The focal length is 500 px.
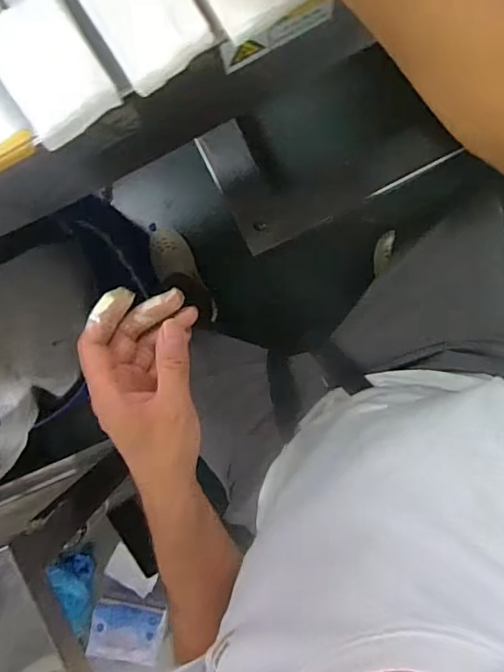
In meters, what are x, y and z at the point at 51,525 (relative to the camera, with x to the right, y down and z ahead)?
(-0.311, 0.294, 0.779)

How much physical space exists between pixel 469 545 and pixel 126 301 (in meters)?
0.289

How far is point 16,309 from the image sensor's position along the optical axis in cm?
85.0

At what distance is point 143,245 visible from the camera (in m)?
1.261

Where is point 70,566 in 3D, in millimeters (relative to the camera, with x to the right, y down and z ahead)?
(-350, 446, 968)

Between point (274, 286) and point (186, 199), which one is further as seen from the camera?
point (186, 199)

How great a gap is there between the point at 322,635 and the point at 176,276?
1044 millimetres

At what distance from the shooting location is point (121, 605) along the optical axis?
38.92 inches

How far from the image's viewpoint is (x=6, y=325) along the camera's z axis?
0.733 metres

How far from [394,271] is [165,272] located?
0.665 metres

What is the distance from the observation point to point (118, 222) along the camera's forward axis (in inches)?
50.93

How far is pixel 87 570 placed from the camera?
0.994 m

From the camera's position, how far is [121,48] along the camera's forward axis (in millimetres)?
381

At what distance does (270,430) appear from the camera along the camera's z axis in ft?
2.226

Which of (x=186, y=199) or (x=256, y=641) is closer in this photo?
(x=256, y=641)

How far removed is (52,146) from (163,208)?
101.7cm

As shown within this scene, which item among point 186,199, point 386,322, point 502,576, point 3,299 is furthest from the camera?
point 186,199

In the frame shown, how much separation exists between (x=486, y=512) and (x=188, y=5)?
15.37 inches

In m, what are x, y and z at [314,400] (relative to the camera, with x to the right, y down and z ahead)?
(0.086, 0.088, 0.683)

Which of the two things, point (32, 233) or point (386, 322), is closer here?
point (386, 322)

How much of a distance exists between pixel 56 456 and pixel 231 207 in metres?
0.693

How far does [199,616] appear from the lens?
1.340 ft

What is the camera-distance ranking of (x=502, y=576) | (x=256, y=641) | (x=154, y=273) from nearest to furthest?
(x=502, y=576) → (x=256, y=641) → (x=154, y=273)
